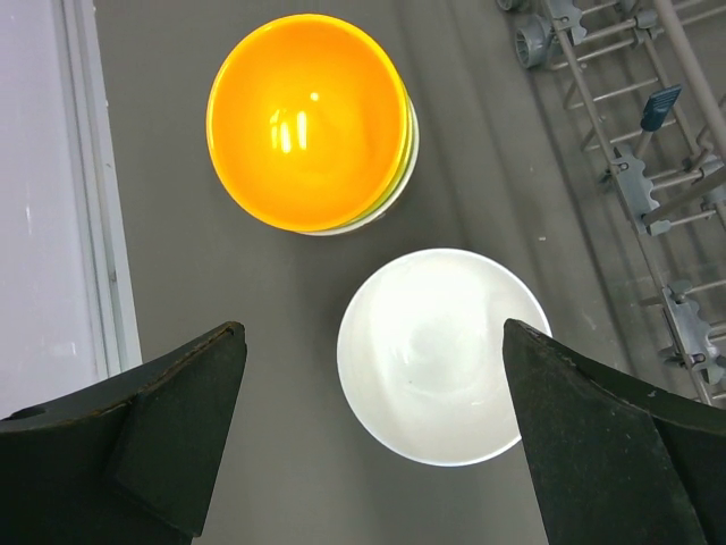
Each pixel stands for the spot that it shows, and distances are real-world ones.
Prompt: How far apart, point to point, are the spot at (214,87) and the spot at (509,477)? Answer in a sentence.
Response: The vector from the spot at (214,87) to the spot at (509,477) has a length of 296 millimetres.

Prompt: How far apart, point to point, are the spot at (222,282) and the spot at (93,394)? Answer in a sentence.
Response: The vector from the spot at (222,282) to the spot at (93,394) has a length of 266 millimetres.

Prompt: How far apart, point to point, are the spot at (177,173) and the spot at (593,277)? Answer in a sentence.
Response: The vector from the spot at (177,173) to the spot at (593,277) has a length of 325 millimetres.

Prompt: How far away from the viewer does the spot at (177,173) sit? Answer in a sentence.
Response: The estimated depth of the spot at (177,173) from the camera is 361 millimetres.

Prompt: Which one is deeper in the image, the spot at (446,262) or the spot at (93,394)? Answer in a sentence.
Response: Of the spot at (93,394) and the spot at (446,262), the one with the larger depth is the spot at (446,262).

